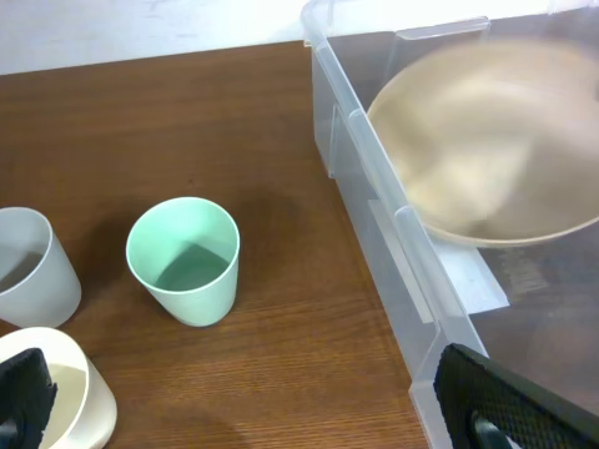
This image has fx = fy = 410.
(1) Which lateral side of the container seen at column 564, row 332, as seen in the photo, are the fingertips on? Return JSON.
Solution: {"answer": "left"}
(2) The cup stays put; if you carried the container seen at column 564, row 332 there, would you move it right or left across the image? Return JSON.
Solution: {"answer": "left"}
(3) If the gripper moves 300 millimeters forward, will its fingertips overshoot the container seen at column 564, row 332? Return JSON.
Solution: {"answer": true}
